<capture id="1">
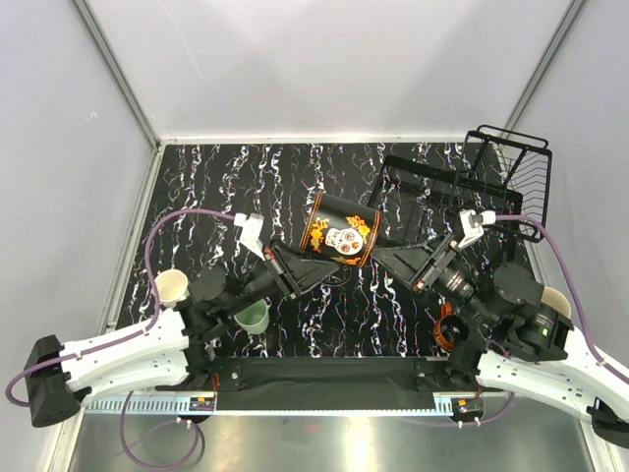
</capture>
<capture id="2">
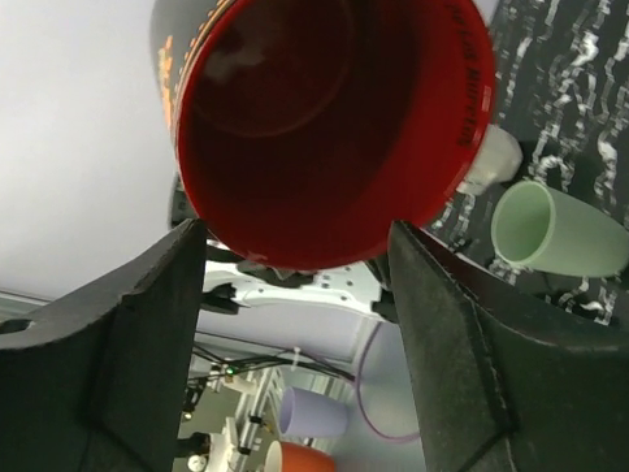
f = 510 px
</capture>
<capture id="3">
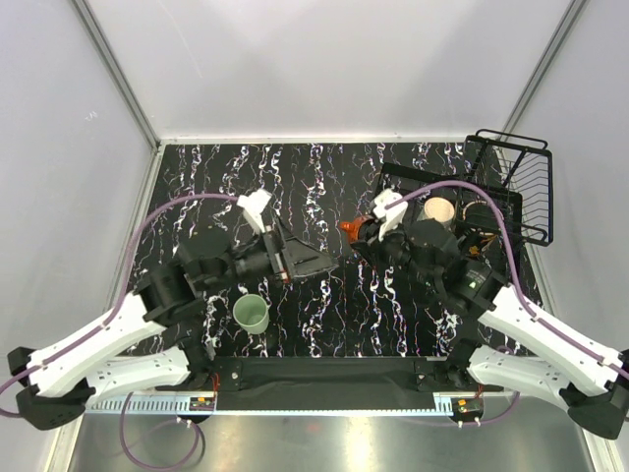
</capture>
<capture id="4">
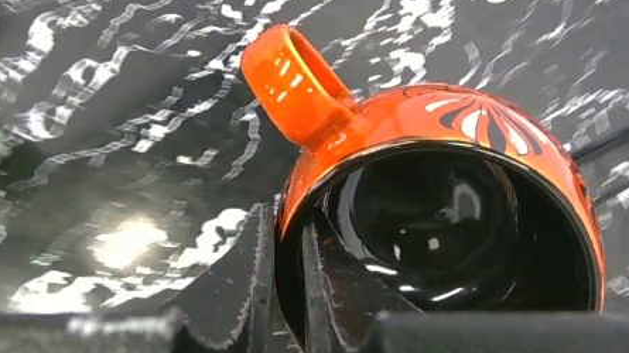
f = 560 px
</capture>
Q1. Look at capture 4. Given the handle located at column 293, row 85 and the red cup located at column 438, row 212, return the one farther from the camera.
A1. My answer is the red cup.

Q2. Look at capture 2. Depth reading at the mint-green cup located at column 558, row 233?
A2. The camera is 424 millimeters from the mint-green cup located at column 558, row 233.

